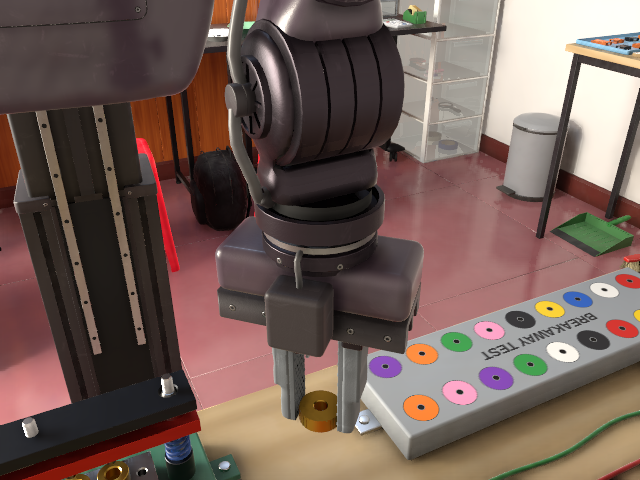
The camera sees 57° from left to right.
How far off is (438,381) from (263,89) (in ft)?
1.259

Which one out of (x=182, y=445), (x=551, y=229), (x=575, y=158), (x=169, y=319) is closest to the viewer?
(x=182, y=445)

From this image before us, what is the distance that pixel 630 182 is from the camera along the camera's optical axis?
2.591 m

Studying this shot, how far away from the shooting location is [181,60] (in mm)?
498

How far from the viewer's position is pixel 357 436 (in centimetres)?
53.2

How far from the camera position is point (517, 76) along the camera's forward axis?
120.22 inches

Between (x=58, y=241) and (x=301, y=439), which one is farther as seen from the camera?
(x=58, y=241)

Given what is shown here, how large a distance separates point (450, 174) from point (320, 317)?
9.607ft

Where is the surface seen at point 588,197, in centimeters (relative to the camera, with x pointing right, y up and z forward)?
(128.2, 20.3, 279.5)

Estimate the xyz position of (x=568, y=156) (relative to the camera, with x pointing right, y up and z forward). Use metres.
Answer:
(1.217, 0.409, 2.867)

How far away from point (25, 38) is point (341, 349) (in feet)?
1.088

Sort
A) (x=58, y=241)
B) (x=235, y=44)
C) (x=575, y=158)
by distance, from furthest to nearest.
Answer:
(x=575, y=158) > (x=58, y=241) > (x=235, y=44)

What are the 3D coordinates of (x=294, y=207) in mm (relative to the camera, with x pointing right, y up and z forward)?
(-13, 16, 290)

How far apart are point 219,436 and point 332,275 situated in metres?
0.294

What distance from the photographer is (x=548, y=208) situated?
95.80 inches

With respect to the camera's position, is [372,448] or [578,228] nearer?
[372,448]

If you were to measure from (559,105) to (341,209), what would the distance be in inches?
113.43

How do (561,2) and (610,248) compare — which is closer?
(610,248)

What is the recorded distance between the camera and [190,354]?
1.842 metres

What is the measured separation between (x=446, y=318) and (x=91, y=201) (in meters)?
1.514

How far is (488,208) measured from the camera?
9.055 ft

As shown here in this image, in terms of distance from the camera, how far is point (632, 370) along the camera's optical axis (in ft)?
2.001

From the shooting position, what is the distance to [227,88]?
26.5cm
